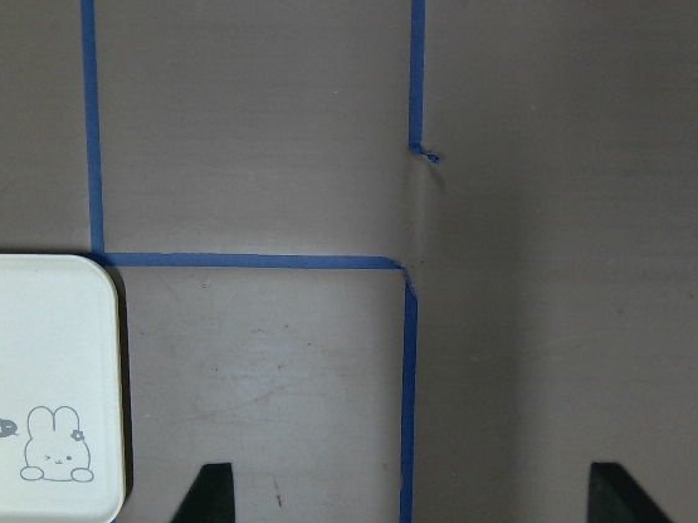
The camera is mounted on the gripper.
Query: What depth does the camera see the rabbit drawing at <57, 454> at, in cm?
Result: Looks like 47.7 centimeters.
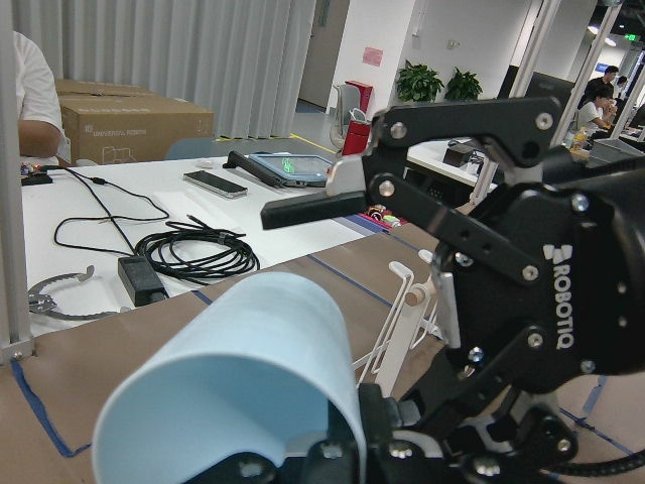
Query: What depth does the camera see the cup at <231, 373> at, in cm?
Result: Looks like 16.6 centimeters.
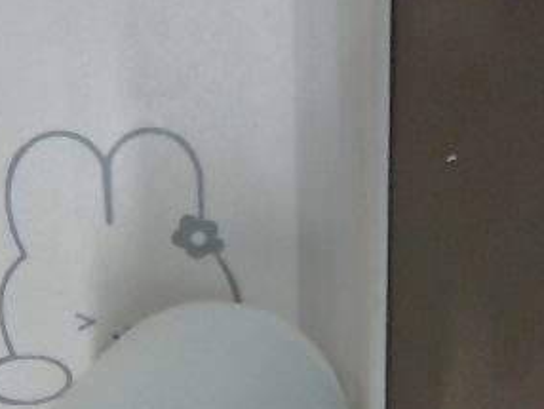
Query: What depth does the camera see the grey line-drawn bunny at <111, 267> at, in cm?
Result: Looks like 19.7 centimeters.
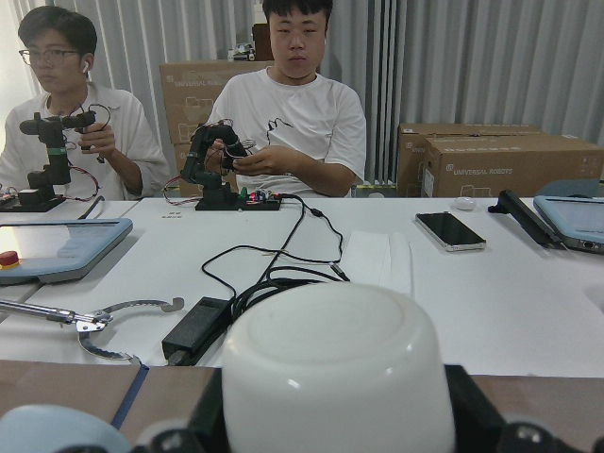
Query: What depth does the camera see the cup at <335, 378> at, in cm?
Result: Looks like 10.7 centimeters.
